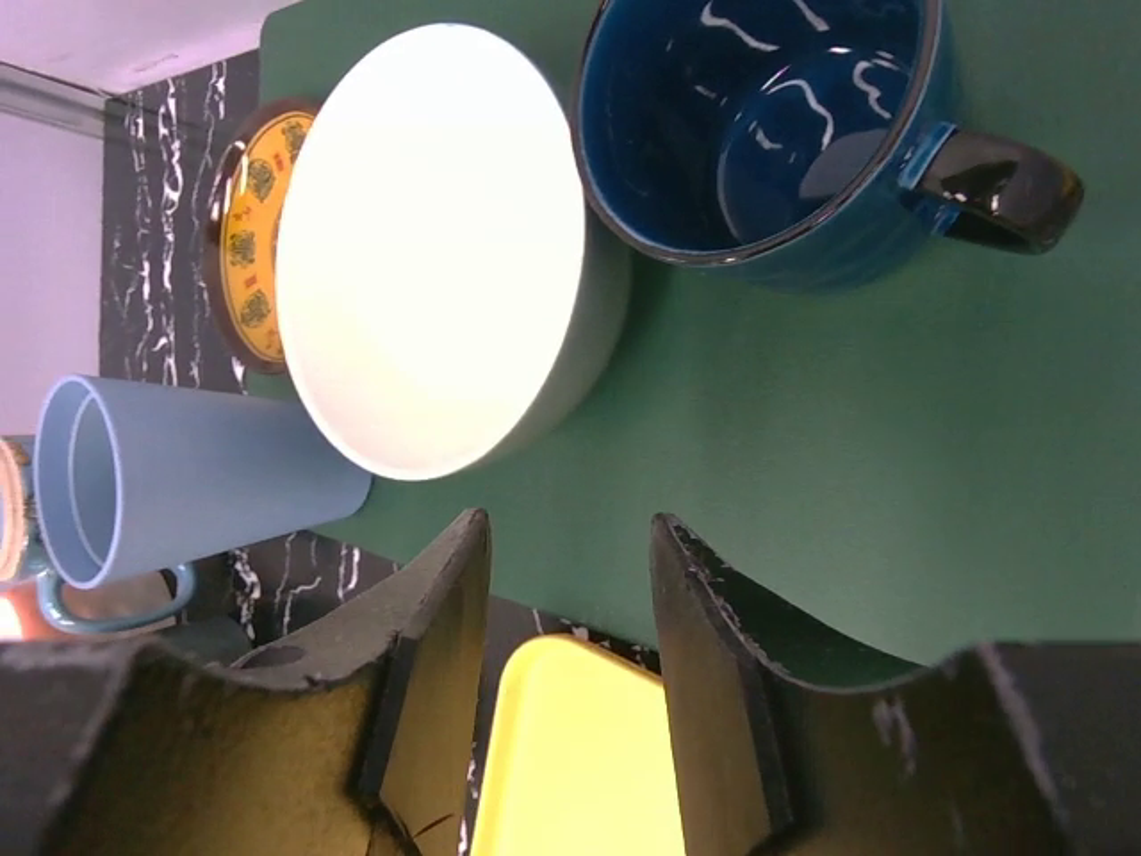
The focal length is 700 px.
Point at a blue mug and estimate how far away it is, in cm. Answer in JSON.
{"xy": [778, 143], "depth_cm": 23.2}
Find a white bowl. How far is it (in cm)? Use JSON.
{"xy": [453, 286], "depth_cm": 29.5}
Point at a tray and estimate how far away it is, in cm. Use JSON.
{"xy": [910, 450], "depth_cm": 21.8}
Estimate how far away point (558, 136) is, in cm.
20.2
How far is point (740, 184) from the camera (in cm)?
23.9
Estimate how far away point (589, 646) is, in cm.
27.9
